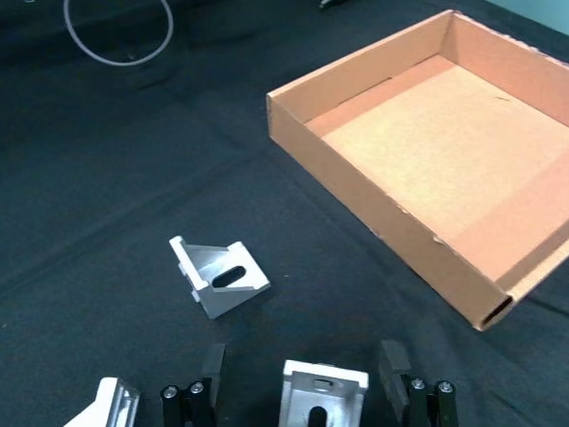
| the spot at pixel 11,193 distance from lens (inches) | 10.6 |
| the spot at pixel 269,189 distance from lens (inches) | 10.7 |
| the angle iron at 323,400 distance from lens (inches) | 6.8 |
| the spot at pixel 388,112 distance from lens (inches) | 12.7 |
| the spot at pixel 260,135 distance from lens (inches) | 12.1 |
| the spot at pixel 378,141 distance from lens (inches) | 11.9 |
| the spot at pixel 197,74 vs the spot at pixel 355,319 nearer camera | spot at pixel 355,319 |
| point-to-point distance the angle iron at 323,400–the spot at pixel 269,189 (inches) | 5.7 |
